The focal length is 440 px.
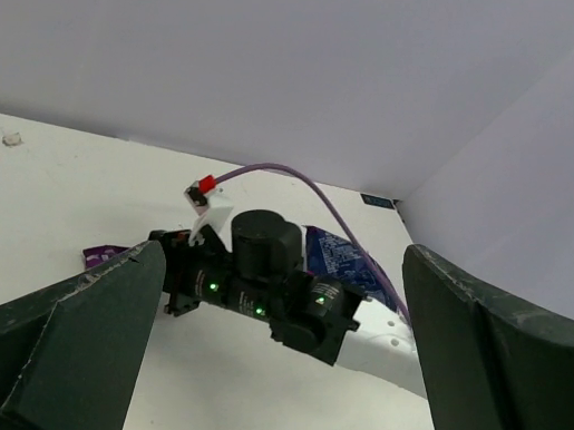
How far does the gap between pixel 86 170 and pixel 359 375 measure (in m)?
0.533

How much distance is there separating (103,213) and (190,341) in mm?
224

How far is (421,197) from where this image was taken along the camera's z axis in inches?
43.80

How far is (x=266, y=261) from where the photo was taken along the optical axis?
0.448 meters

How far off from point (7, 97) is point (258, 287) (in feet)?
1.588

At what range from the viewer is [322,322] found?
0.439 m

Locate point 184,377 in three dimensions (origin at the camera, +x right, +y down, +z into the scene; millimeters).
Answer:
(-128, 203, 554)

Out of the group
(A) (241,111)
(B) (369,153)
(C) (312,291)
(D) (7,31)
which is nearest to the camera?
(C) (312,291)

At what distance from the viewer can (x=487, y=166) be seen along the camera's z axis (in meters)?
0.973

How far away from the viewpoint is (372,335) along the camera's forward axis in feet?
1.417

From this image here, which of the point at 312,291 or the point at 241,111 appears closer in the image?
the point at 312,291

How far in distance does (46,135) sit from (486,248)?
878mm

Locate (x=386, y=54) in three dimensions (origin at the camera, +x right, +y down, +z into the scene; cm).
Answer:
(17.4, -28.1, 75.2)

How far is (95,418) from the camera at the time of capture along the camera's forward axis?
0.104 m

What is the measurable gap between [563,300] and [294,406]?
56.3 centimetres

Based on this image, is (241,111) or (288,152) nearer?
(241,111)

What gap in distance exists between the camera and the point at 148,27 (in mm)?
609

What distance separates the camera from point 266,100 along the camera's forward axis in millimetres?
770

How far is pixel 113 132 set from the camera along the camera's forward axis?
0.741m

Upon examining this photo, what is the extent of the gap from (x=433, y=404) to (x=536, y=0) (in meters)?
0.850

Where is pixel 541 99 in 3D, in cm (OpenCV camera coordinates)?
(53.3, -24.2, 89.2)

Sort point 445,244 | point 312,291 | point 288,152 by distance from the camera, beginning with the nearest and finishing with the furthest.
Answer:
point 312,291 → point 288,152 → point 445,244

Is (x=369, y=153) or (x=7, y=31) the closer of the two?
(x=7, y=31)
